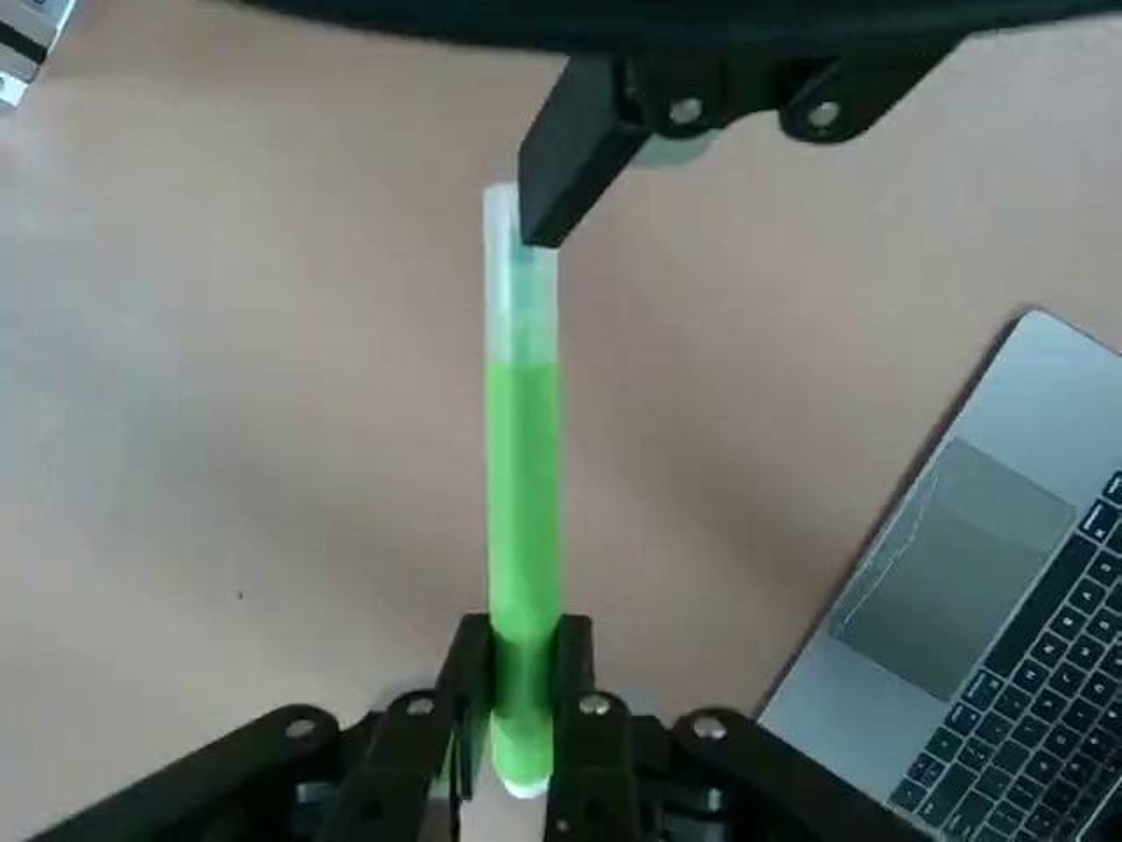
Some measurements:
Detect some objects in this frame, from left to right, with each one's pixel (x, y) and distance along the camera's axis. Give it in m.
silver metal object: [688, 111], 0.082 m
silver metal object: [823, 116], 0.084 m
silver laptop: [965, 677], 0.397 m
silver metal object: [1047, 404], 0.380 m

